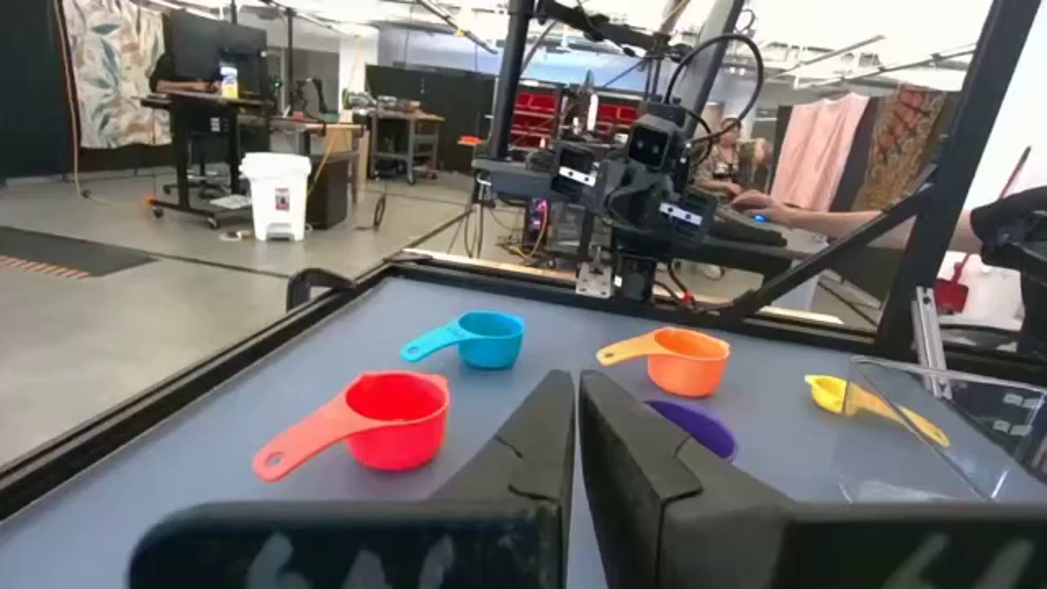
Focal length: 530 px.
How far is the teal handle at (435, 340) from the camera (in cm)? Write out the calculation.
Actual span: about 6.4 cm
Opposite edges: (401, 354), (463, 330)
Apparent span = sqrt((463 - 401)^2 + (354 - 330)^2) = 66 px
Depth = focal length * actual span / apparent span = 530 * 6.4 / 66 = 51.4 cm
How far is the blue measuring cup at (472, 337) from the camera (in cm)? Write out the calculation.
Actual span: about 9.6 cm
Opposite edges: (426, 333), (520, 343)
Apparent span = sqrt((520 - 426)^2 + (343 - 333)^2) = 95 px
Depth = focal length * actual span / apparent span = 530 * 9.6 / 95 = 53.6 cm
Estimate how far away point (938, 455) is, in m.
0.290
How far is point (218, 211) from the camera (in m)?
4.439
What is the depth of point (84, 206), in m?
4.444
